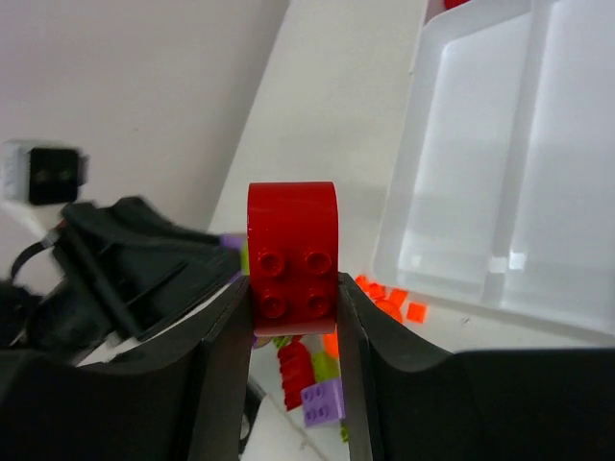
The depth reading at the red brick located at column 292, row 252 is 13.3 centimeters.
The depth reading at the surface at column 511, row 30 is 33.4 centimeters.
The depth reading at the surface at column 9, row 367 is 3.3 centimeters.
